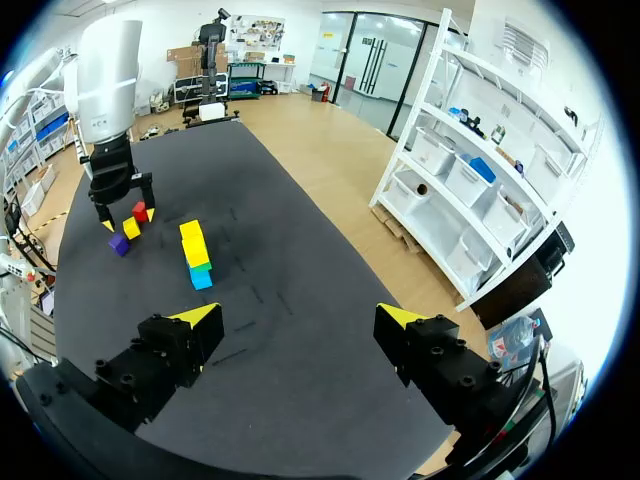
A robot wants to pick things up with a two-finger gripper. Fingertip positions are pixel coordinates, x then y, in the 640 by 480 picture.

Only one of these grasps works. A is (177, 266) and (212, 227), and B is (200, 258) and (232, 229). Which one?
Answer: A

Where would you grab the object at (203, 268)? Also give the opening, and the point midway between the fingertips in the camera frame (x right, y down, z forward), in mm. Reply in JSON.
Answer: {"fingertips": [[180, 254], [213, 247]], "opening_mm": 54, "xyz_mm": [-167, 28, 292]}

